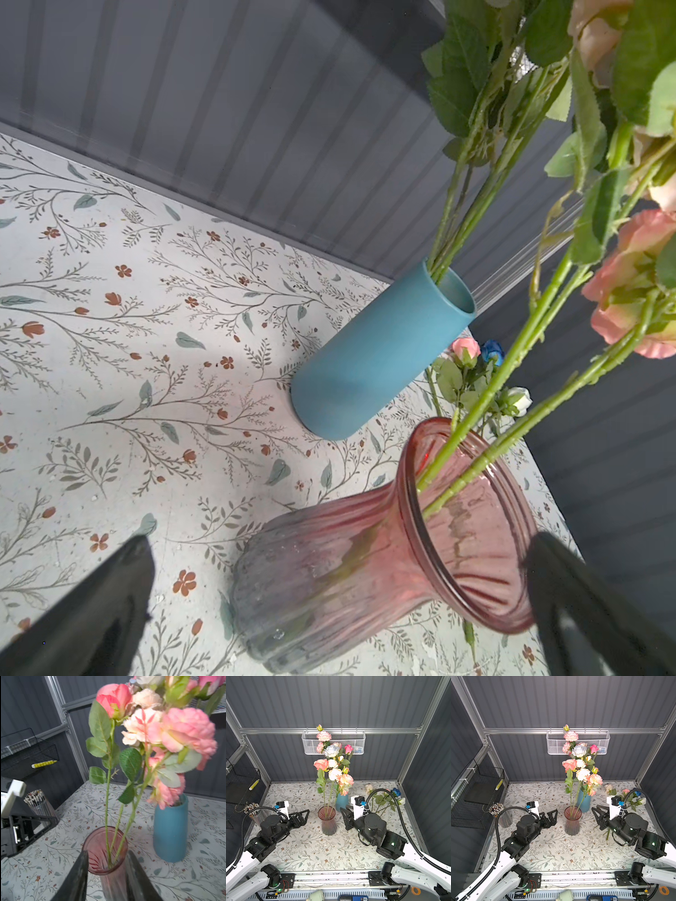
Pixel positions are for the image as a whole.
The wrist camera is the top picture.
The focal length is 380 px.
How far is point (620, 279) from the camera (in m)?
0.229
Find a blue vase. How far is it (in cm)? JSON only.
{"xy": [376, 357], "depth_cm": 36.5}
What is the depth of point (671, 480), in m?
0.602
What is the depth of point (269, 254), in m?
0.577
